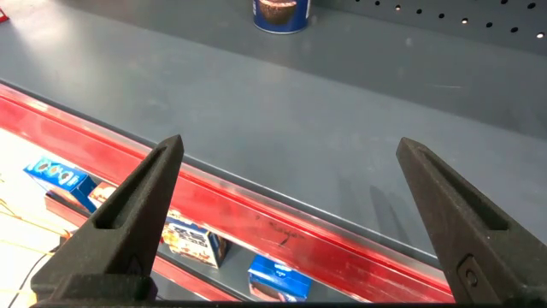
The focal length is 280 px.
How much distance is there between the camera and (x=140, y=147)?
22.1cm

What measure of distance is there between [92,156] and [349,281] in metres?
0.232

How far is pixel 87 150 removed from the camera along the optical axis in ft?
0.797

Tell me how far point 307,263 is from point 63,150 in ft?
0.782

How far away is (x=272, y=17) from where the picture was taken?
1.081 ft

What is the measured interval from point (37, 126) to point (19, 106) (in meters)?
0.021

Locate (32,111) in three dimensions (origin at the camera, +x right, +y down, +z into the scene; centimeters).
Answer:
(-21.2, -3.9, 24.7)

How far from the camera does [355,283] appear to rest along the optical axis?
193 mm

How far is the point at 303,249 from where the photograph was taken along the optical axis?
0.197 m

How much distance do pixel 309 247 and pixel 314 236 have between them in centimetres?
1.1

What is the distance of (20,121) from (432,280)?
362 millimetres

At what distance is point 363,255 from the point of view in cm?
17.8

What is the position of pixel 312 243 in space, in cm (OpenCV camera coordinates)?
(2.8, 6.0, 19.1)

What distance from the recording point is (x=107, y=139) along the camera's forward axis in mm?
233

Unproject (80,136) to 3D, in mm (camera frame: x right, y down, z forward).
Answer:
(-164, -16, 239)

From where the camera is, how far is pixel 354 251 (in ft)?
0.590

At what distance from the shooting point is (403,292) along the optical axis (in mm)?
178
